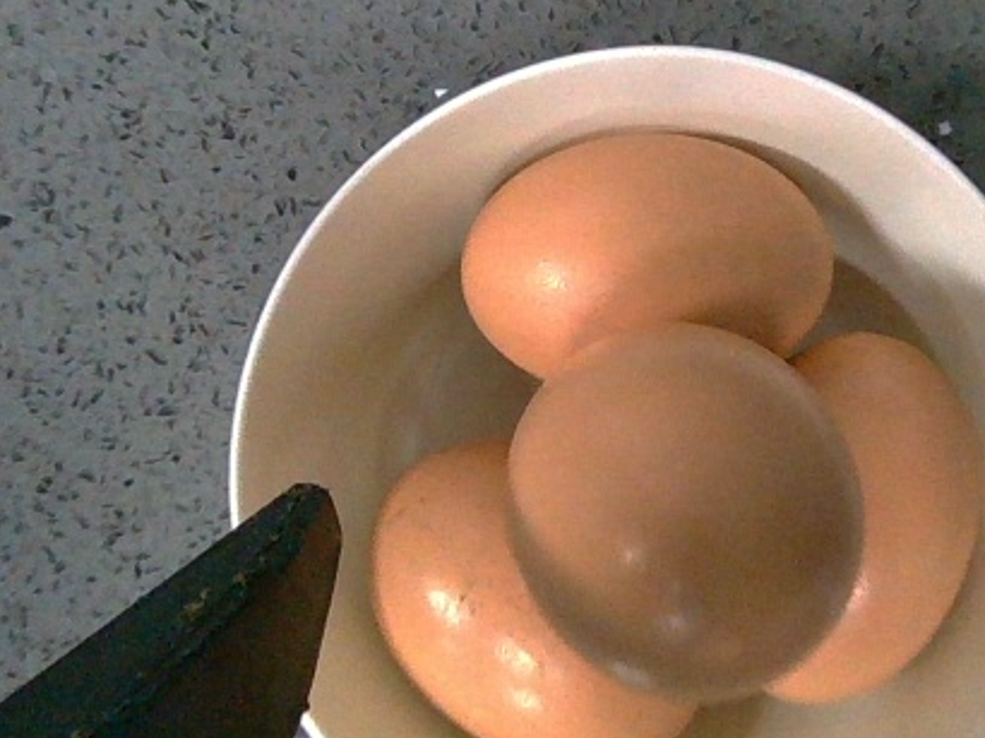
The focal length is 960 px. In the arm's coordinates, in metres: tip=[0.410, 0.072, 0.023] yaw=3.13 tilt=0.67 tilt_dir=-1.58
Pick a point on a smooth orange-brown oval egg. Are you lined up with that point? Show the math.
Smooth orange-brown oval egg: at (902, 417)
Where the gripper would land, going straight down: (708, 517)
Error right in the picture ≈ 0.030 m
Error up in the picture ≈ 0.012 m
Picture right, in the arm's axes = (cos(yaw), sin(yaw)) = (cos(3.13), sin(3.13)) = (-1.000, 0.012)
Picture up, in the arm's axes = (-sin(yaw), cos(yaw)) = (-0.012, -1.000)
Move = error right · picture right + error up · picture up = 0.030 · (-1.000, 0.012) + 0.012 · (-0.012, -1.000) = (-0.030, -0.012) m
Target = tip + move = (0.410, 0.072) + (-0.030, -0.012) = (0.380, 0.060) m
Distance to move = √((-0.030)² + (-0.012)²) = 0.032 m
Lined up (within 0.02 m)? 0.032 ≥ 0.02, so no
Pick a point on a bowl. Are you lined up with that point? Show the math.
Bowl: at (373, 373)
Where the gripper would land, going straight down: (708, 517)
Error right in the picture ≈ -0.049 m
Error up in the picture ≈ 0.018 m
Picture right, in the arm's axes = (cos(yaw), sin(yaw)) = (cos(3.13), sin(3.13)) = (-1.000, 0.012)
Picture up, in the arm's axes = (-sin(yaw), cos(yaw)) = (-0.012, -1.000)
Move = error right · picture right + error up · picture up = -0.049 · (-1.000, 0.012) + 0.018 · (-0.012, -1.000) = (0.049, -0.019) m
Target = tip + move = (0.410, 0.072) + (0.049, -0.019) = (0.459, 0.053) m
Distance to move = √(0.049² + (-0.019)²) = 0.053 m
Lined up (within 0.02 m)? 0.053 ≥ 0.02, so no
